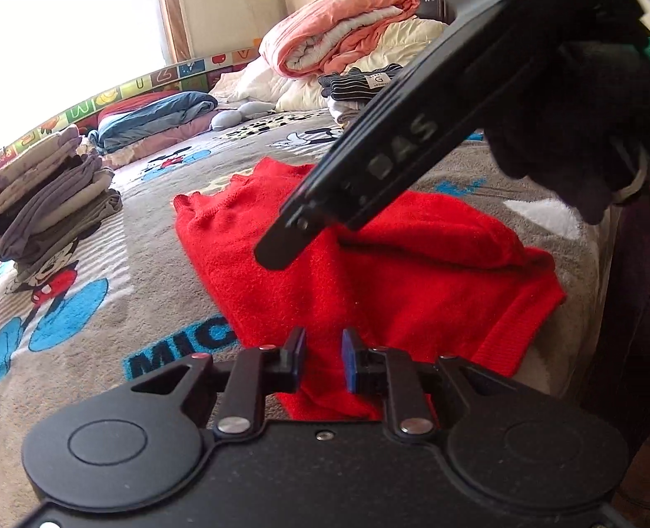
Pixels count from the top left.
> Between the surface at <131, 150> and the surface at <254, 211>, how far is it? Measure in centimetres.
approximately 113.0 centimetres
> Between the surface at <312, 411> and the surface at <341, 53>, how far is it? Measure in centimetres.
approximately 107.0 centimetres
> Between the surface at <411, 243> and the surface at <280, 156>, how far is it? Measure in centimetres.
approximately 37.1 centimetres
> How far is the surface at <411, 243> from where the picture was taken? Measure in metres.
approximately 0.197 metres
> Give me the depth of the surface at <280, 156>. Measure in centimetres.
approximately 50.0 centimetres
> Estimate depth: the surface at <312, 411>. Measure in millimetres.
approximately 121 millimetres
